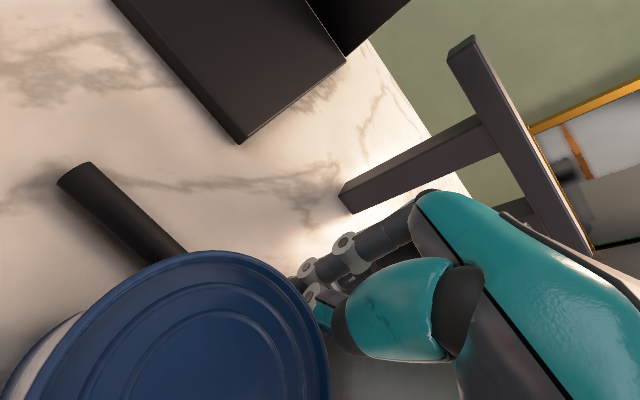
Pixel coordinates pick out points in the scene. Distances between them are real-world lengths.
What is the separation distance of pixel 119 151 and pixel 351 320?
0.151 metres

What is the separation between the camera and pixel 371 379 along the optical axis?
9.0 cm

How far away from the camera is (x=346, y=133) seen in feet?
1.088

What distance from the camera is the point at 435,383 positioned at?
78mm

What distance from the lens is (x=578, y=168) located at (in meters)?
1.308

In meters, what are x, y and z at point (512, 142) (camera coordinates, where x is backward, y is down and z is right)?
(-0.192, -0.037, 0.124)

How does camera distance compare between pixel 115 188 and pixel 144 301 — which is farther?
pixel 115 188

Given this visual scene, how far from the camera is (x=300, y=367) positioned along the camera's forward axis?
0.084m

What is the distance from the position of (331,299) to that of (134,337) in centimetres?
4.8

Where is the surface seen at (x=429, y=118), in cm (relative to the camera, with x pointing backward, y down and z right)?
(-152.4, -41.6, 55.9)

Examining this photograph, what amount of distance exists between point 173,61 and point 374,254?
0.182 meters

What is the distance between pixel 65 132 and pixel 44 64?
37 mm

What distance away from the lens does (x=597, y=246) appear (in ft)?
4.838

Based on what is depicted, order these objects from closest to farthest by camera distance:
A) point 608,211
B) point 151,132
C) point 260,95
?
point 151,132, point 260,95, point 608,211

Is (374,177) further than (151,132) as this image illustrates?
Yes

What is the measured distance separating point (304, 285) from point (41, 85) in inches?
6.16

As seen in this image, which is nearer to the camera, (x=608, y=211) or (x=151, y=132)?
(x=151, y=132)

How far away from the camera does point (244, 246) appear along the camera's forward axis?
187 mm

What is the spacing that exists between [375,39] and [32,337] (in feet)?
5.157

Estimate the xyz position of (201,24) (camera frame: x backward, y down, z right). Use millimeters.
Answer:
(-214, -126, -85)

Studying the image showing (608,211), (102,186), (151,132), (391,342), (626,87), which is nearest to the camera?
(391,342)

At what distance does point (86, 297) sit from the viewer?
0.410 ft

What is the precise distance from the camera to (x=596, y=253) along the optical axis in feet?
4.790
